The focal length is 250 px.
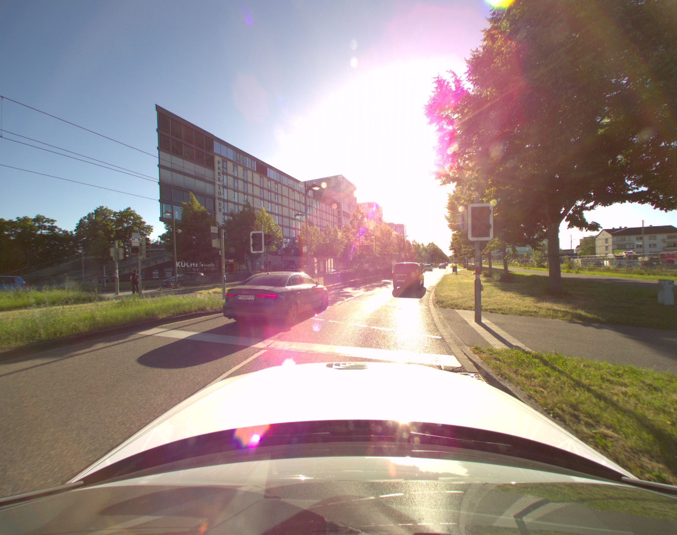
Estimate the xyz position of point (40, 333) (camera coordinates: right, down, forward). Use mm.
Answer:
(-5897, 1299, 4936)

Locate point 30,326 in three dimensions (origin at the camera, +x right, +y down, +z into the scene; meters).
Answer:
(-6.09, 1.16, 4.93)

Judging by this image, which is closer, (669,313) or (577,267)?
(669,313)

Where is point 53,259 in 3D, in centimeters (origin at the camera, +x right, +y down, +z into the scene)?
(-5758, -123, 5044)

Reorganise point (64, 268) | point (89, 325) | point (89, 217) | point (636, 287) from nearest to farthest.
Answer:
point (89, 325) → point (636, 287) → point (64, 268) → point (89, 217)

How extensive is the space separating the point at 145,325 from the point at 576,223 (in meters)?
16.6

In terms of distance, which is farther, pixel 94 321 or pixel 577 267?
pixel 577 267

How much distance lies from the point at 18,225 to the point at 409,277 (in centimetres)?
6950

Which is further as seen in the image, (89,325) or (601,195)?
(601,195)

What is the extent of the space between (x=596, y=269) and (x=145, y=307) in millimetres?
39379

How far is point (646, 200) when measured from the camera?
893 cm

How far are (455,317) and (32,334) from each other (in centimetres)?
974

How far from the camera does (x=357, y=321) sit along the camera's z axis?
7.06 meters

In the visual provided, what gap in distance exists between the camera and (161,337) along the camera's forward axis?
5.47 m

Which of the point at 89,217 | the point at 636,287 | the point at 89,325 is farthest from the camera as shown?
the point at 89,217

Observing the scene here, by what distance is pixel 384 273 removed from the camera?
31171mm

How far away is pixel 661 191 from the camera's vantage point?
711 cm

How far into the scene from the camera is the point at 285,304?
6.61 m

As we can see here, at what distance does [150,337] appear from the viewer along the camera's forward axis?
17.8 feet

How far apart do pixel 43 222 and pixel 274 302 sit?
76.2 meters

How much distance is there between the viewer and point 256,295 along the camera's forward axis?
18.5 ft

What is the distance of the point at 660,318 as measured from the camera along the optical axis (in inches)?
254

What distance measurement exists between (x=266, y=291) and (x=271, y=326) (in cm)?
87
